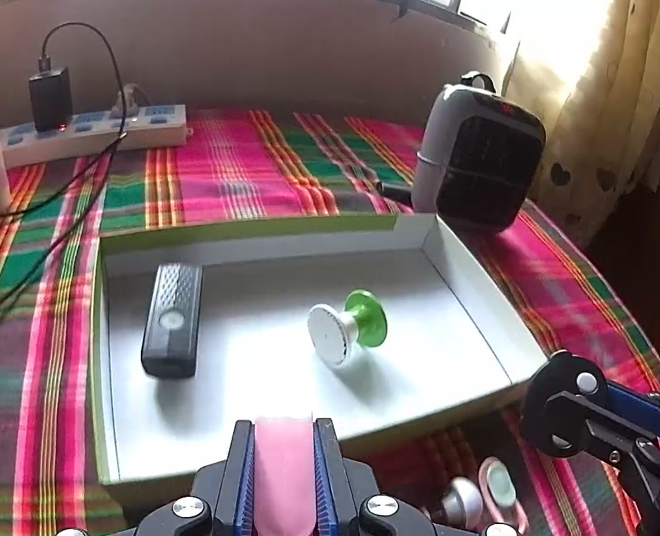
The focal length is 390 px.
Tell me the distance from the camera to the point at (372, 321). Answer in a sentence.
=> The z-distance from the camera to the point at (372, 321) is 20.6 cm.
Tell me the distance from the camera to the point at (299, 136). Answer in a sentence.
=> The z-distance from the camera to the point at (299, 136) is 45.3 cm.
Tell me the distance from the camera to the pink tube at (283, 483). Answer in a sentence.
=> The z-distance from the camera to the pink tube at (283, 483) is 9.1 cm.
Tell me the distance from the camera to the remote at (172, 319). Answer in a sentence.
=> The z-distance from the camera to the remote at (172, 319) is 17.9 cm.
